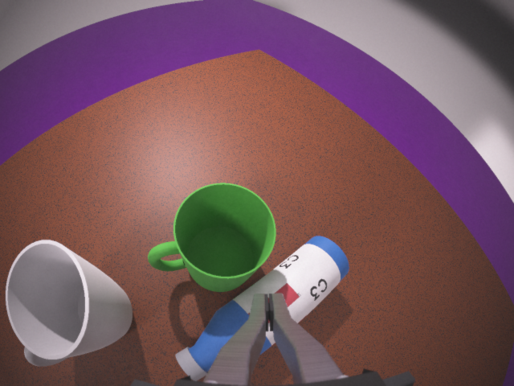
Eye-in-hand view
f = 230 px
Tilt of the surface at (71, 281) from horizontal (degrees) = 84
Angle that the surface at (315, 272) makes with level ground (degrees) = 4
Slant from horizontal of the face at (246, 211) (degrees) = 90
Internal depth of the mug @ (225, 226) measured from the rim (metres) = 0.083
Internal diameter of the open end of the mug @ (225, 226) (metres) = 0.071
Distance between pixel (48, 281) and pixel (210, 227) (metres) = 0.178
